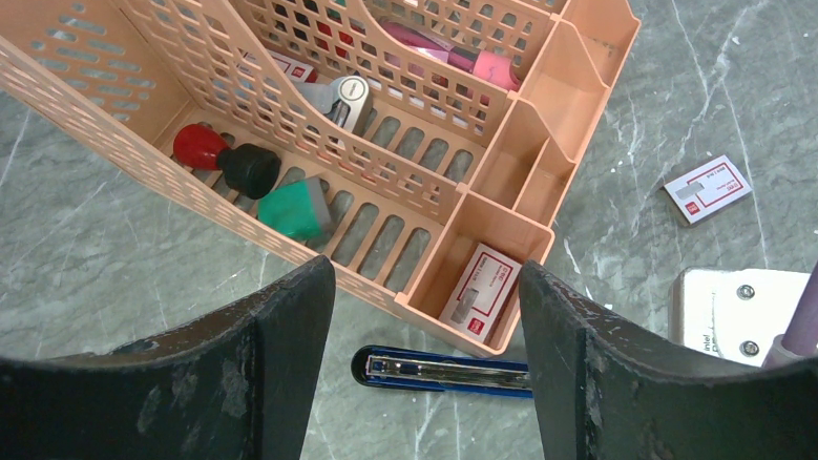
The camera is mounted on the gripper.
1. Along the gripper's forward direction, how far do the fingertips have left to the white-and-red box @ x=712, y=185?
About 18.3 cm.
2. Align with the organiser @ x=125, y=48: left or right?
Left, judging by the image.
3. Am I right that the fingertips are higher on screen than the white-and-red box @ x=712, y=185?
No.
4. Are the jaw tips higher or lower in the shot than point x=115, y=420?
The jaw tips are higher in the shot.
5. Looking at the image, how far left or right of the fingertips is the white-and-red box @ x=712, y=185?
23.4 cm to the right or so.
